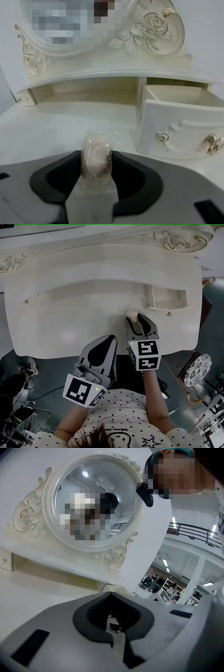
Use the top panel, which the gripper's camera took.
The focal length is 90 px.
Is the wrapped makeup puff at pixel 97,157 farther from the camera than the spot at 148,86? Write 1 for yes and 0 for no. 0
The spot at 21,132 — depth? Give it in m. 0.152 m
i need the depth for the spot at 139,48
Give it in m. 0.202 m
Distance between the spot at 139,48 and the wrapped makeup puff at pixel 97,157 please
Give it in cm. 26.8 cm
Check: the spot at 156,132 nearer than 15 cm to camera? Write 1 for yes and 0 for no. 1
